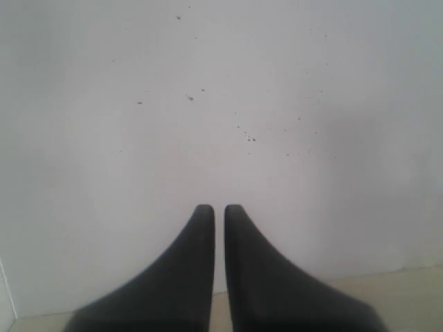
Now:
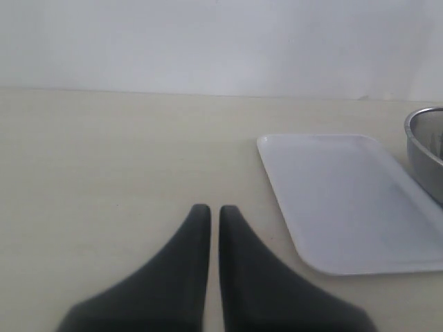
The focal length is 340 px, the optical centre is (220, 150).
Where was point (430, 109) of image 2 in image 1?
out of view
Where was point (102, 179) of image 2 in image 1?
out of view
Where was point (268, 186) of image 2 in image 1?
out of view
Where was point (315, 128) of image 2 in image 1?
hidden
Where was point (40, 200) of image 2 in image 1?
out of view
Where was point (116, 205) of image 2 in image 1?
out of view
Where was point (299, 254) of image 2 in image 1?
out of view
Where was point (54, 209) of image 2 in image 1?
out of view
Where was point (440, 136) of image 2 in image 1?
out of view
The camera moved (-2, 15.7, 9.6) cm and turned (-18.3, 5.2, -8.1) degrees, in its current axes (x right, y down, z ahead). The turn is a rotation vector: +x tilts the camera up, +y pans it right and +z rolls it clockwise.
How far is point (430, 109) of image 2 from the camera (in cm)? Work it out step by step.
Match in image 1: out of view, so can't triangulate
Estimated depth ≈ 49.2 cm
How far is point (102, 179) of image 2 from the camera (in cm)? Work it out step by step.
Match in image 1: out of view, so can't triangulate
Estimated depth ≈ 42.5 cm
